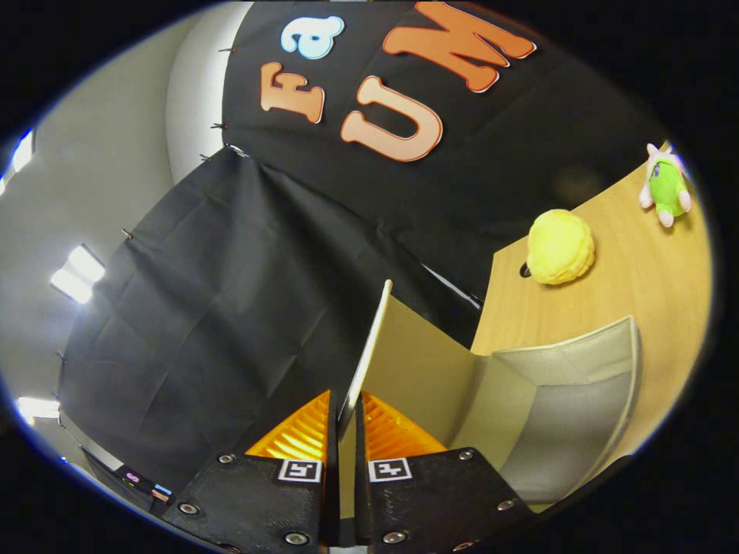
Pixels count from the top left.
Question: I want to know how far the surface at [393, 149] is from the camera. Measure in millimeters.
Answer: Its depth is about 743 millimeters.

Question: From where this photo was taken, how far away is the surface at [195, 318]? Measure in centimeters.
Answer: Close to 72.4 centimeters.

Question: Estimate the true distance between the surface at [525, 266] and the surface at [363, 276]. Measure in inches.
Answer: 22.9 inches or so.

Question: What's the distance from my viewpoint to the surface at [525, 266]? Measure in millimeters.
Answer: Somewhere near 569 millimeters.

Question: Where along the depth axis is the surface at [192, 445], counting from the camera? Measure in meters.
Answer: 0.512 meters or so.

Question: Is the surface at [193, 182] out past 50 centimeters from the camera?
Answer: Yes

